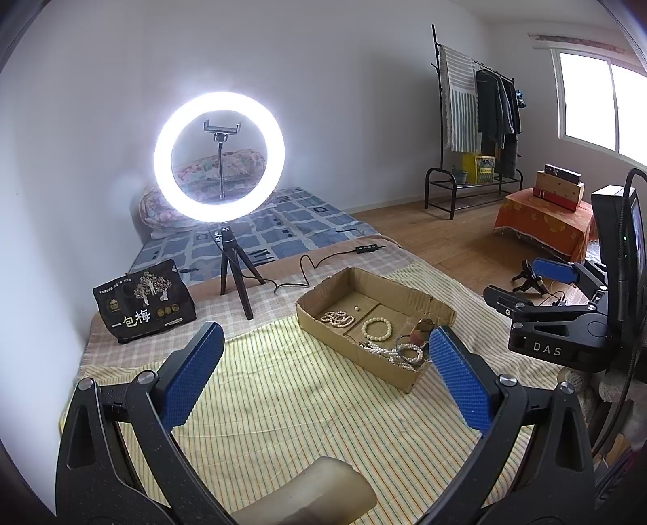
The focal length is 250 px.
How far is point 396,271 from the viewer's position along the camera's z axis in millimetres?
636

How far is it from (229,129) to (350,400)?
1.634 ft

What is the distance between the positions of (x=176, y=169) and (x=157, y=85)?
0.742 metres

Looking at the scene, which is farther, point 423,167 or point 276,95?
point 423,167

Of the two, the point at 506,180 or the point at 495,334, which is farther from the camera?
the point at 506,180

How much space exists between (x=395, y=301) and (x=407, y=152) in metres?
1.927

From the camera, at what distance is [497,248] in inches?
52.90

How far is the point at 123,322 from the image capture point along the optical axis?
414 mm

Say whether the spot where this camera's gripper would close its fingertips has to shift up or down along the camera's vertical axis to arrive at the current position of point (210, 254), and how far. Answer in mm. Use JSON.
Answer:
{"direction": "up", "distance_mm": 38}

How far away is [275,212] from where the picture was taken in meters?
1.235

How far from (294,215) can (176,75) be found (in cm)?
127.0

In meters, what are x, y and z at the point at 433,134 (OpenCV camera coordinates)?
(1.050, -1.162, 2.037)

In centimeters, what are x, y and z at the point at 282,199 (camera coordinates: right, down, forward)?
(-25.3, -33.3, 145.9)

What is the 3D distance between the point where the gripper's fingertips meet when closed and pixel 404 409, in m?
0.282

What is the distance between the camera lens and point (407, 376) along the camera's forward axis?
309 millimetres

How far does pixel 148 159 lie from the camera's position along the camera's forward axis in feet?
4.023

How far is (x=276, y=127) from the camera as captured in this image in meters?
0.424

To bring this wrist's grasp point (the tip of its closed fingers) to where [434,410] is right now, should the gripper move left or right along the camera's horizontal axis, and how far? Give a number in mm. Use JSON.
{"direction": "right", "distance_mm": 161}

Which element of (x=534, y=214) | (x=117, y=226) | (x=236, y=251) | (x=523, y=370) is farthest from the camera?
(x=534, y=214)

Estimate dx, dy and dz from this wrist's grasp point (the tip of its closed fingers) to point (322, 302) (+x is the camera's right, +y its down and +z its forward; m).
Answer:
(-0.005, 0.063, 0.378)

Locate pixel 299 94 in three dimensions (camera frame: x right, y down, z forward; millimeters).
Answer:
(-176, -1123, 1474)

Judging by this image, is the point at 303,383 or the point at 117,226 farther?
the point at 117,226

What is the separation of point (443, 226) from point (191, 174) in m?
1.676

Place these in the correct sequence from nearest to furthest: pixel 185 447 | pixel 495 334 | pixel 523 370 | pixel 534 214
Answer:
1. pixel 185 447
2. pixel 523 370
3. pixel 495 334
4. pixel 534 214

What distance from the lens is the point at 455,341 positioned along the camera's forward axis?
8.8cm

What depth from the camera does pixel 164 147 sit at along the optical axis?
355mm

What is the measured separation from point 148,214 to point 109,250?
348mm
